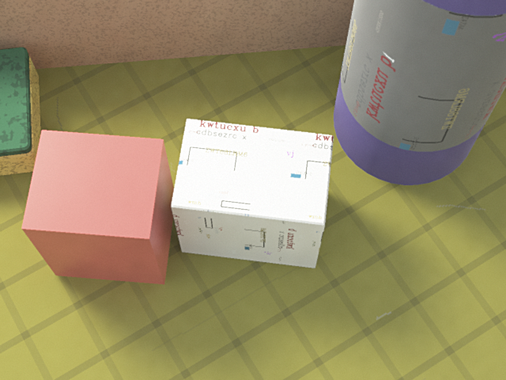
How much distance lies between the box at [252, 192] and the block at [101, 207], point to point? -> Approximately 6.5 centimeters
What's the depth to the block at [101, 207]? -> Approximately 35.5 centimeters
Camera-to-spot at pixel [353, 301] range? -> Approximately 40.7 centimeters
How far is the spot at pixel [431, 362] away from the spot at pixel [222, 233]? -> Approximately 11.7 centimeters
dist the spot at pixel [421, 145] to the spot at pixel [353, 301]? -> Approximately 8.3 centimeters
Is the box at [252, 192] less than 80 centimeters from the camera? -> Yes
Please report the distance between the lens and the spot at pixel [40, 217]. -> Approximately 35.3 centimeters
